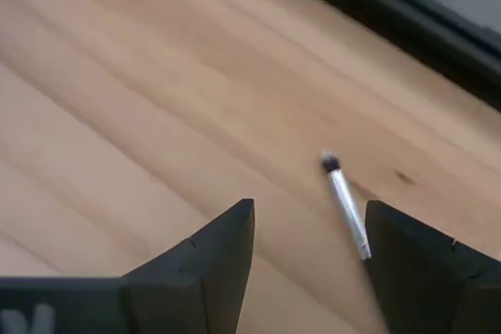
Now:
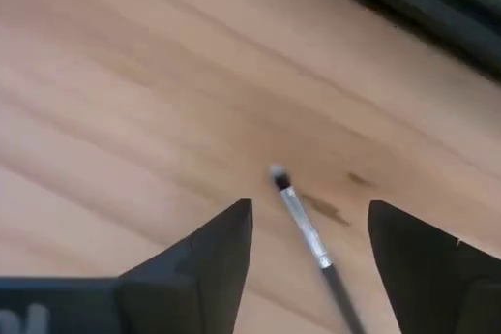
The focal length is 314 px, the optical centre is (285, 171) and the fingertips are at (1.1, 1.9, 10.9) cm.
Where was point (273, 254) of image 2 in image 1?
[318, 238]
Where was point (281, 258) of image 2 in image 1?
[324, 243]
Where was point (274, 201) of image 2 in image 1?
[323, 183]
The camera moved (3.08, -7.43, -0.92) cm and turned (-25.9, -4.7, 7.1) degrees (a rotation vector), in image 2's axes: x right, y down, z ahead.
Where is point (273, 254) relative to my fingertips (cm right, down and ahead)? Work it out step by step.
In image 1: (318, 238)
Lens distortion: small
With the camera's turn undone = (318, 238) rotated by (25.9, 4.7, -7.1) degrees = (344, 87)
Disparity in y = 87 - 254 = -167 px
Pixels from centre = 87 - 171 = -84 px
Depth = (focal length × move down - pixels from centre × move ahead) / disparity = (314 × (-7.43) - (-84) × (-0.92)) / (-167) = (-2333.02 - 77.28) / (-167) = -2410.3 / (-167) = 14.4 cm
Right of the camera = (x - centre x) × depth / focal length = (273 - 285) × 14.4 / 314 = -0.6 cm
Down from the camera = (y - centre y) × depth / focal length = (254 - 171) × 14.4 / 314 = 3.8 cm
From the fingertips = (right, down, depth) - fingertips = (-0.6, 3.8, 14.4) - (1.1, 1.9, 10.9) = (-1.7, 1.9, 3.5) cm
If I closed now, would that point be between the fingertips? no
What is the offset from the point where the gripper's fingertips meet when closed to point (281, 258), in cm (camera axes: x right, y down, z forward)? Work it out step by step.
In image 1: (324, 243)
Lens distortion: small
With the camera's turn undone = (324, 243) rotated by (25.9, 4.7, -7.1) degrees = (351, 92)
Disparity in y = 92 - 258 = -166 px
Pixels from centre = 92 - 171 = -79 px
Depth = (focal length × move down - pixels from centre × move ahead) / disparity = (314 × (-7.43) - (-79) × (-0.92)) / (-166) = (-2333.02 - 72.68) / (-166) = -2405.7 / (-166) = 14.5 cm
Right of the camera = (x - centre x) × depth / focal length = (281 - 285) × 14.5 / 314 = -0.2 cm
Down from the camera = (y - centre y) × depth / focal length = (258 - 171) × 14.5 / 314 = 4.0 cm
From the fingertips = (right, down, depth) - fingertips = (-0.2, 4.0, 14.5) - (1.1, 1.9, 10.9) = (-1.3, 2.1, 3.6) cm
If I closed now, would that point be between the fingertips? no
